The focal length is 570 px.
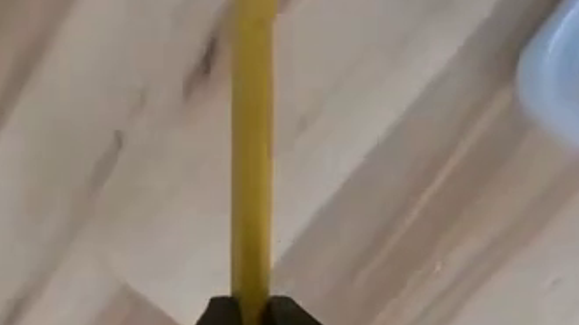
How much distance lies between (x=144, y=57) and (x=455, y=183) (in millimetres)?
95

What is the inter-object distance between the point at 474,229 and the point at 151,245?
0.311 ft

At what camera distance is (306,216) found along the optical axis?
0.555 feet

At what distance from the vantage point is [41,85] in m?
0.16

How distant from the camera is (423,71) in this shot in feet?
0.55

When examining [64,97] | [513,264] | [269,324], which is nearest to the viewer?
[269,324]

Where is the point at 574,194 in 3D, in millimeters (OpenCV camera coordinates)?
(80, 10, 176)

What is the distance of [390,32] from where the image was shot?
0.544ft

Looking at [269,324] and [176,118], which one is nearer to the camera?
[269,324]

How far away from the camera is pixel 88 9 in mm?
155

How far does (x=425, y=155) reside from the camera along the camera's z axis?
171 millimetres

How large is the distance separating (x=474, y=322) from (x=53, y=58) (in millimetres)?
146

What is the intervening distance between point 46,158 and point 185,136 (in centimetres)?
4.1

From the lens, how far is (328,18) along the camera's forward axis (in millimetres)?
163

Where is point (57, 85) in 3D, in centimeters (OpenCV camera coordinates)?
(-6.6, -2.2, 15.6)

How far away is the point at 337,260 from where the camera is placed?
0.17 metres

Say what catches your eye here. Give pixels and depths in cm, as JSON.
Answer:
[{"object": "yellow pencil", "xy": [255, 99], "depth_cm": 9.9}]

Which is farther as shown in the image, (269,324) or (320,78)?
(320,78)
